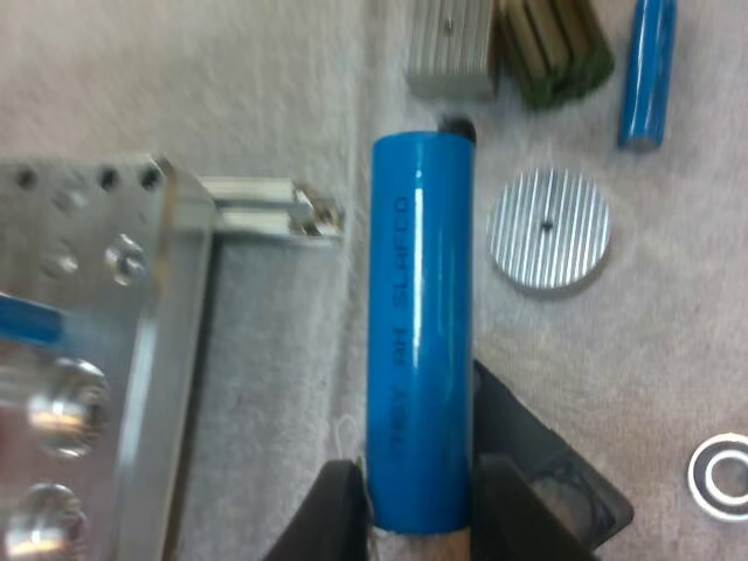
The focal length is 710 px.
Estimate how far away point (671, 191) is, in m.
0.293
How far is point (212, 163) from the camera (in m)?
0.360
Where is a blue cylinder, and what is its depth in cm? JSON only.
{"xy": [652, 35], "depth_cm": 29.1}
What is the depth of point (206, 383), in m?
0.336
